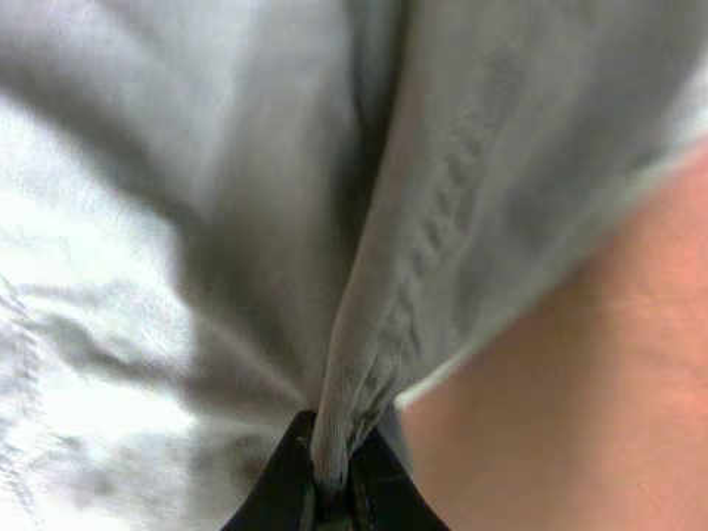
### At what distance from the camera does point 90,129 appear?
Roughly 18.5 cm

### what is distance of point 680,422 to the camera
Roughly 25.4 cm

### Guess how far point 640,195 is from the lens.
Roughly 22.9 cm

### What depth does the camera see point 49,275 at?
Roughly 19.2 cm

### Please tell me the depth of point 328,260 as seen from the camera.
Roughly 21.0 cm

### Tell me the distance from the camera to point 503,474.
Roughly 23.9 cm

### Now find how far point 90,129 is from point 680,422.
Roughly 31.4 cm

### From this vantage point, how far off is point 533,320?
Roughly 22.8 cm

